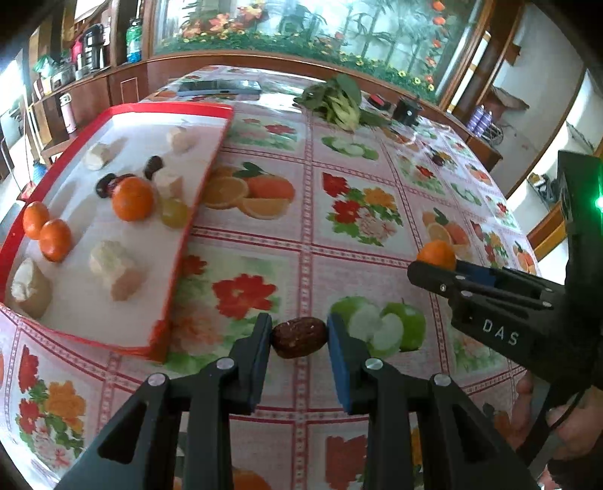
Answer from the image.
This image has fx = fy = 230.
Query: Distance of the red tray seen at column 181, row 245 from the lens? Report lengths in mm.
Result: Around 126 millimeters
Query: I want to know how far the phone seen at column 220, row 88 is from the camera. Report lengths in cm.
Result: Around 33.1 centimeters
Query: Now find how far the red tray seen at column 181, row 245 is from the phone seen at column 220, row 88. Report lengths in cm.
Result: Around 38.2 centimeters
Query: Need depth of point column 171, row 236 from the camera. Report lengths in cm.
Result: Around 15.5 centimeters
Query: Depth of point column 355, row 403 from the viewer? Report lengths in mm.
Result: Around 62 millimeters
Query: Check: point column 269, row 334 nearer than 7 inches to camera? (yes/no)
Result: Yes
